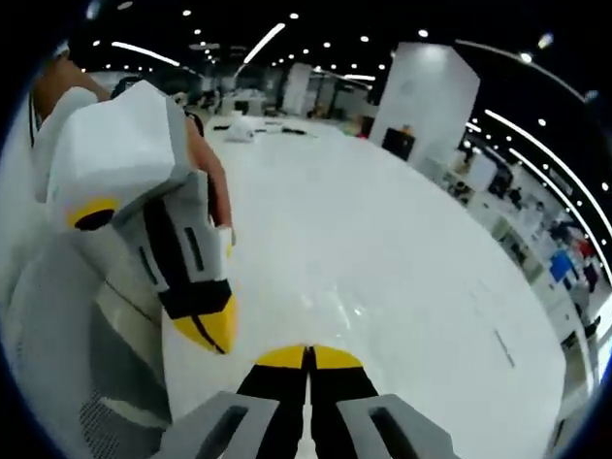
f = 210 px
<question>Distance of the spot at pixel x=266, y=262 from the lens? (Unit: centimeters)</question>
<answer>30</answer>
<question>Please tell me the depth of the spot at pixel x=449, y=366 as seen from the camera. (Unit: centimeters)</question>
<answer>20</answer>
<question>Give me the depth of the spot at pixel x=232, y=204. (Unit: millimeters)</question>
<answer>396</answer>
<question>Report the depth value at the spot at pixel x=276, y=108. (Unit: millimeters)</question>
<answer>4423</answer>
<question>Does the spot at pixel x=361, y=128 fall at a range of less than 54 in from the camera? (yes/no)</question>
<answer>No</answer>
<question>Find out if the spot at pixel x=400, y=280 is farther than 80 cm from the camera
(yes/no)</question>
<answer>No</answer>
